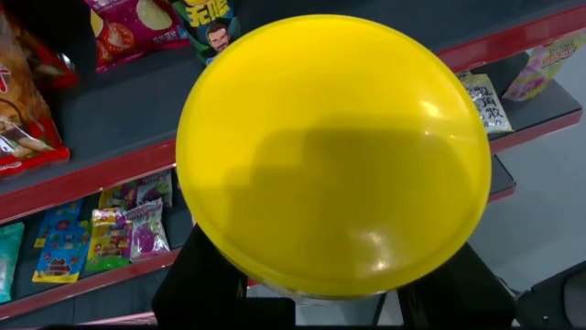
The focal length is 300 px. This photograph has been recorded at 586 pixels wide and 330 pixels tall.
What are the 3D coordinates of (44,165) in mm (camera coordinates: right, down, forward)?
(-336, -5, 388)

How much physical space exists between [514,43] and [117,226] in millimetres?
909

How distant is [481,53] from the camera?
0.403 metres

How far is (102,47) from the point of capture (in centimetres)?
45.1

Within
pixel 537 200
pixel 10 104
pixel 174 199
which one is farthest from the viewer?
pixel 537 200

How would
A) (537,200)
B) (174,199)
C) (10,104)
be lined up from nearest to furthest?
(10,104) < (174,199) < (537,200)

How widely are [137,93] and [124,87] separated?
0.034 meters

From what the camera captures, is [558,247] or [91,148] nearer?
[91,148]

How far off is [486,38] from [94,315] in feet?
3.933

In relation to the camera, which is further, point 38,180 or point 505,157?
point 505,157

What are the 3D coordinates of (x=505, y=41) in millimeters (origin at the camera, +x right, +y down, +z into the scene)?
(284, -173, 403)

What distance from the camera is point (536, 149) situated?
1.153 meters

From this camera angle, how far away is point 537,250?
104.0cm

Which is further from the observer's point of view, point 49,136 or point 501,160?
point 501,160

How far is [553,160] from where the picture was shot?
113.6 cm

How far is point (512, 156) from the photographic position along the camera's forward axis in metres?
1.153

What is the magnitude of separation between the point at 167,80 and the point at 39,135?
6.95 inches

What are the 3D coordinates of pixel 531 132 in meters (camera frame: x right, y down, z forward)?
(0.636, -0.100, 0.806)

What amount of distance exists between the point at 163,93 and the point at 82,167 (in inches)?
5.62

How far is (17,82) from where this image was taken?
387 mm

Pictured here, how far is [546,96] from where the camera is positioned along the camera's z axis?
2.712 feet

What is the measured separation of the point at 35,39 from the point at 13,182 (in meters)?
0.228

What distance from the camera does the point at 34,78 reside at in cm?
45.2
